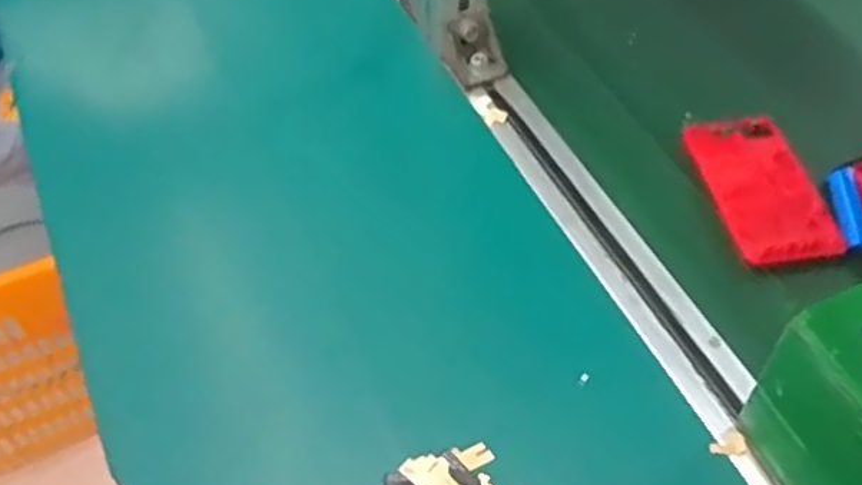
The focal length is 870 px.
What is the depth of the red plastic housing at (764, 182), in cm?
55.4
